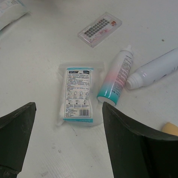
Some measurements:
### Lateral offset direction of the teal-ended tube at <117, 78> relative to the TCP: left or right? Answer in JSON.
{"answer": "right"}

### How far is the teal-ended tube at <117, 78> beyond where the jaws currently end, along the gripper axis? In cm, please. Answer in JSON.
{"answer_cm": 13.5}

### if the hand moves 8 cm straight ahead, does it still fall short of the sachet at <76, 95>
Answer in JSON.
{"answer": true}

